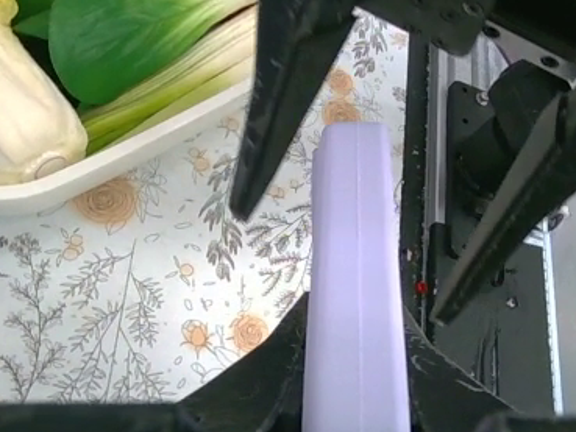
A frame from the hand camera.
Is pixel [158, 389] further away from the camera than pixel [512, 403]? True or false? false
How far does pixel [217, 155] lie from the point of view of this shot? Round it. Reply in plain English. The depth is 50 centimetres.
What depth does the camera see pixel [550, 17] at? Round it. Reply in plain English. It's about 17 centimetres away.
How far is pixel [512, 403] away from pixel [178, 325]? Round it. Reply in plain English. 28 centimetres or so.
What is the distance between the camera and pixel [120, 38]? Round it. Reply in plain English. About 42 centimetres.
